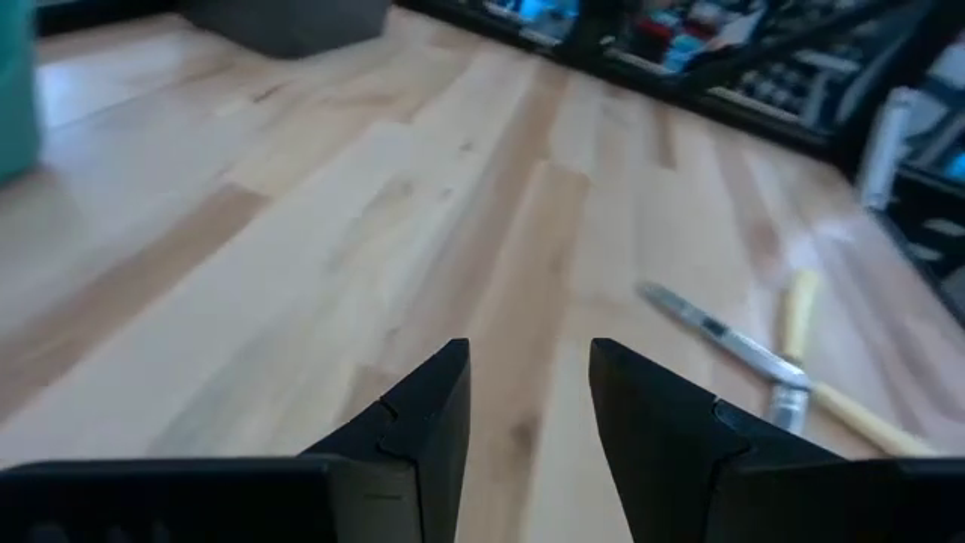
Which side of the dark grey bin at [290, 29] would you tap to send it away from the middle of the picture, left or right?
right

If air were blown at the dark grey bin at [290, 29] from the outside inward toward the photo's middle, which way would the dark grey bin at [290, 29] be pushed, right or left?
right

